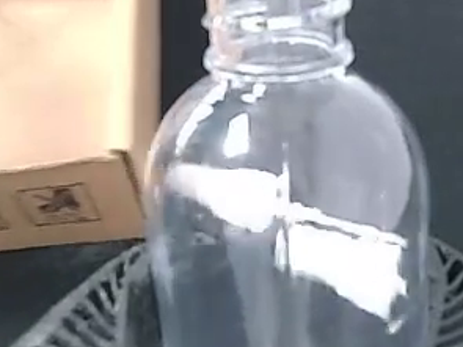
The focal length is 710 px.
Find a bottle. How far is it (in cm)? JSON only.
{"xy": [284, 192], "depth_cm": 12.2}
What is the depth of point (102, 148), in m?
0.268
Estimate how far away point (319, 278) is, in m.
0.126
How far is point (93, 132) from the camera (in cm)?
27.3
